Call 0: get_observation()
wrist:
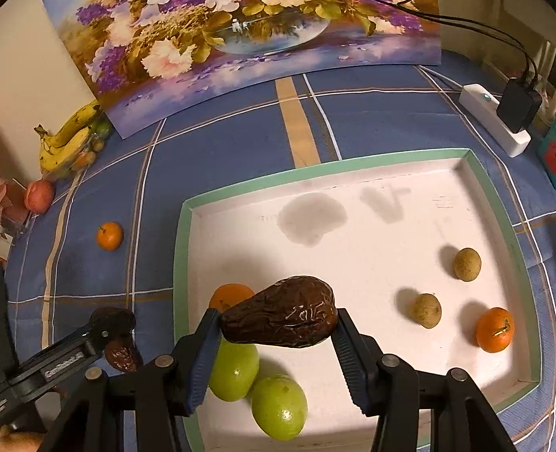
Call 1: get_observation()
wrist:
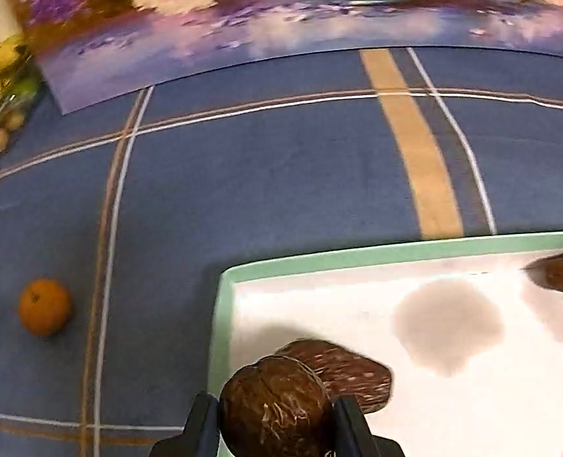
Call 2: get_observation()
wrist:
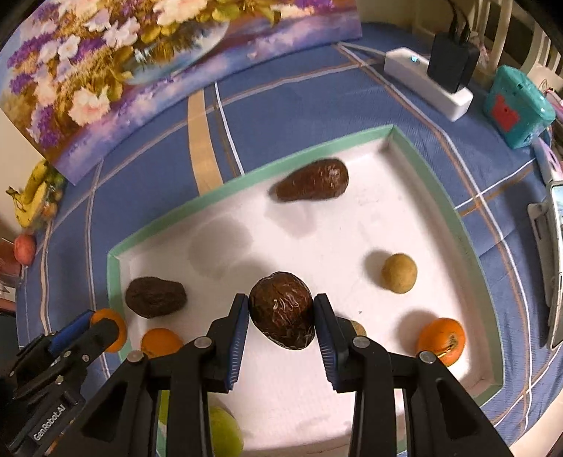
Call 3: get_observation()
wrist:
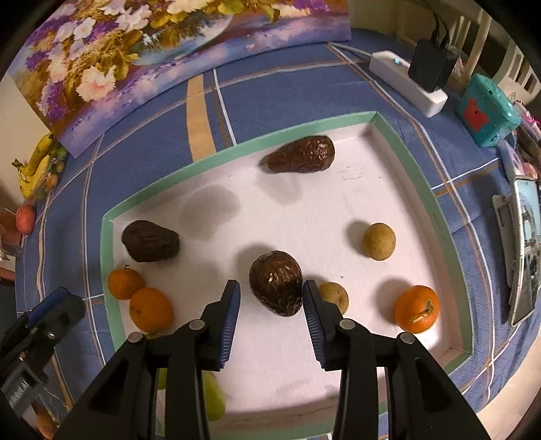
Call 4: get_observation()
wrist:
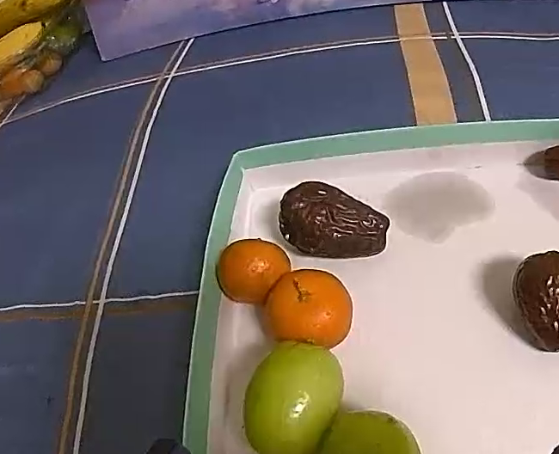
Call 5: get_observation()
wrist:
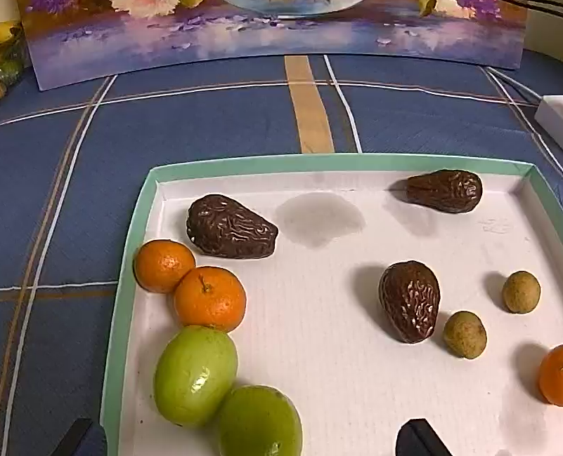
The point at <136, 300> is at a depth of 0.236 meters.
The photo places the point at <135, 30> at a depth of 0.424 meters.
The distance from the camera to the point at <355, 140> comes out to 0.341 meters.
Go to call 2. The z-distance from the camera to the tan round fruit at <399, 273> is 0.126 meters.
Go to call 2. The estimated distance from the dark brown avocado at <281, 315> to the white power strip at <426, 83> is 0.273 meters.
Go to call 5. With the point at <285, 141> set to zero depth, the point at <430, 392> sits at -0.132 meters.
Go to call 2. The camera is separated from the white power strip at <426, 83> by 0.176 meters.
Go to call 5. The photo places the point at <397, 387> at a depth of 0.211 meters.
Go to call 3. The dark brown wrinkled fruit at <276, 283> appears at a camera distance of 0.119 meters.
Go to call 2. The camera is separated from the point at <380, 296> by 0.143 meters.
